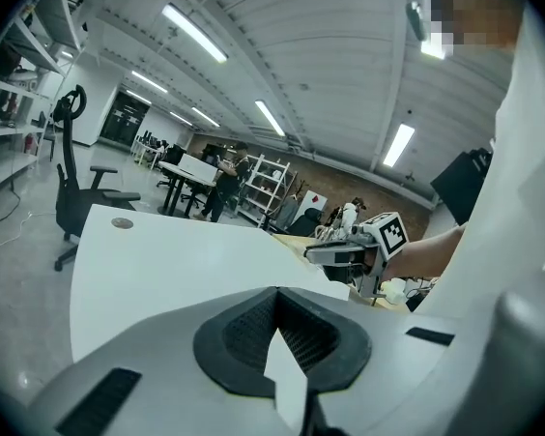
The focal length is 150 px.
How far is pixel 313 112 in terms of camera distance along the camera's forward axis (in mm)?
2502

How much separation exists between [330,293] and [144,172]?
17.155ft

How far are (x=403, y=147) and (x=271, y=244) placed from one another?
2413mm

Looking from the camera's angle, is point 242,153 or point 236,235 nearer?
point 236,235

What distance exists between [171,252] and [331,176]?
423.8 cm

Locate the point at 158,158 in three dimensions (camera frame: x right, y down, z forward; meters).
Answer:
(-3.985, -2.096, 4.176)

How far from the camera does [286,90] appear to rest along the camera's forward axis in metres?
2.18

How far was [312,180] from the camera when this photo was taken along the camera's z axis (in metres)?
4.10

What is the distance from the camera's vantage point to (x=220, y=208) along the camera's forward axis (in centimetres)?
236.6

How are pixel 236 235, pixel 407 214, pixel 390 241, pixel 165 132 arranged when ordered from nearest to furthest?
pixel 390 241, pixel 236 235, pixel 407 214, pixel 165 132

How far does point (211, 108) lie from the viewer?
4059 millimetres

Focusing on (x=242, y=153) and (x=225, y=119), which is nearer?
(x=242, y=153)

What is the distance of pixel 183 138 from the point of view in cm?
479.3

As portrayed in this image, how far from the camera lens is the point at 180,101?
3.78m

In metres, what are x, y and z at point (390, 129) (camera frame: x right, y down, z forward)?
(1.989, -1.499, 1.822)

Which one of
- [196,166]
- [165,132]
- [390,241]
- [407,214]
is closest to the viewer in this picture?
[390,241]

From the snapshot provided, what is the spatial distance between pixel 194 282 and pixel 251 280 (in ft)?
0.48

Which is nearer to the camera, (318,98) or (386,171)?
(318,98)

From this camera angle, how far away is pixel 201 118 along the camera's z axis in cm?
439.8

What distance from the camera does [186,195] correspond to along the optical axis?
3.23m

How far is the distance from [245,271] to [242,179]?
7.121ft

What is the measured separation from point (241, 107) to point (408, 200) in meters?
5.14

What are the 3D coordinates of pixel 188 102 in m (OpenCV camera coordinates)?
(-2.832, -3.881, 3.783)
